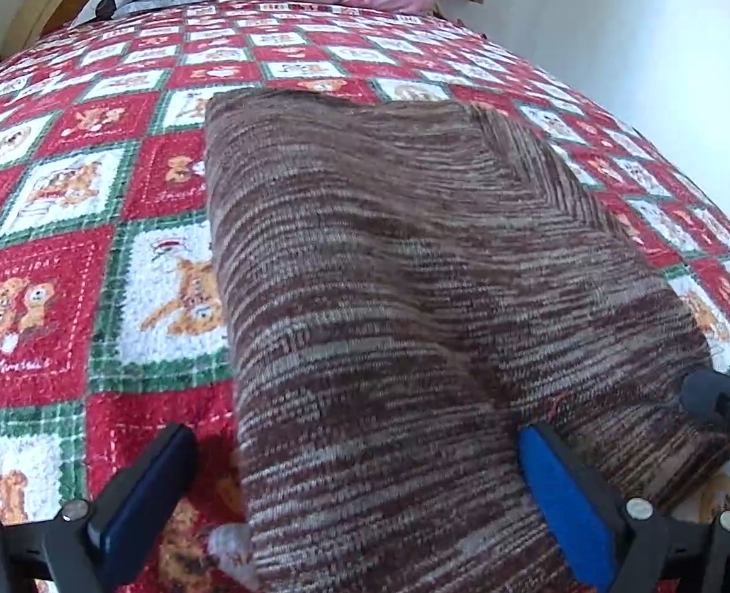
Weighing point 526,293 against point 393,426 for camera distance, the nearer is point 393,426.
Weighing point 315,471 against point 540,75 for camera distance, the nearer is point 315,471.
Weighing point 379,537 against point 392,288 for camera distance, the nearer is point 379,537.
